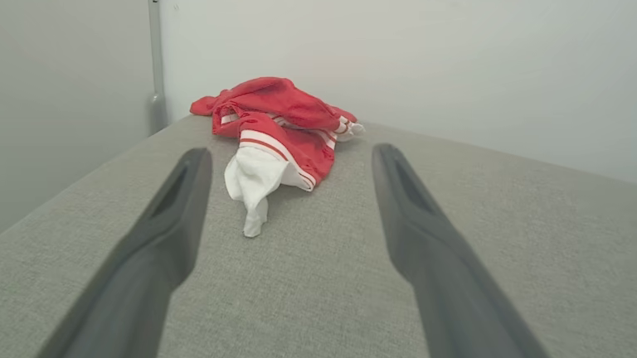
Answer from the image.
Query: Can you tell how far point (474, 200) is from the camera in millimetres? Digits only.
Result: 396
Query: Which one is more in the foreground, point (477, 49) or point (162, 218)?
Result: point (162, 218)
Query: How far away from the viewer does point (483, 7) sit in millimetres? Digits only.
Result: 604
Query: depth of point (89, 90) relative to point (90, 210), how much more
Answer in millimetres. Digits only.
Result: 324
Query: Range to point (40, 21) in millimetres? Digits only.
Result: 546
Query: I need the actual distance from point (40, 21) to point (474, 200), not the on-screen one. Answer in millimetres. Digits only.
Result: 621
